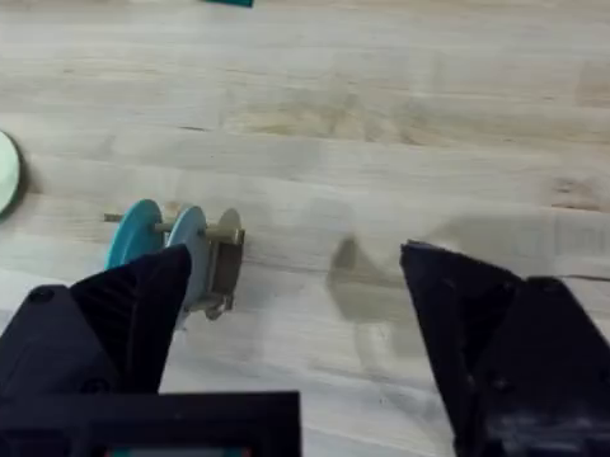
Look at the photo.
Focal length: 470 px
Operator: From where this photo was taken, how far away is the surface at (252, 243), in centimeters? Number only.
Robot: 47.0
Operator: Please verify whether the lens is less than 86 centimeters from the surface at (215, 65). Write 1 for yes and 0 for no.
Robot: 1
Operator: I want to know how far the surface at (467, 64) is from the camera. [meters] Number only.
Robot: 0.434
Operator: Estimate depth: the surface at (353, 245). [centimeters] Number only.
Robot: 44.8
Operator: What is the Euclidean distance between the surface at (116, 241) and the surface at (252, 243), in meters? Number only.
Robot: 0.138
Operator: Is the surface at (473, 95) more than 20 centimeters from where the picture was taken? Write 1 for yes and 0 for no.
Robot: 1
